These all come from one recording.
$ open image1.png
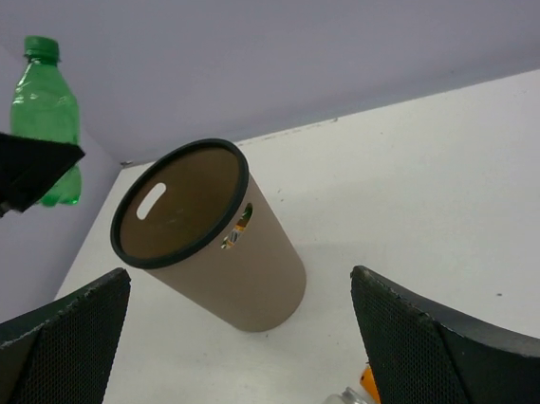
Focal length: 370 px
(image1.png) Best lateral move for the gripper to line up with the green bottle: left.
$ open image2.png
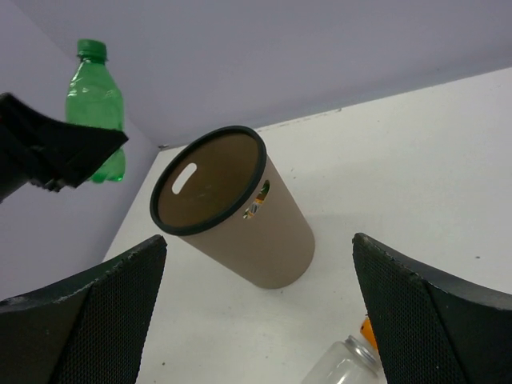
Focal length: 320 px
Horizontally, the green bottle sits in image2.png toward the left.
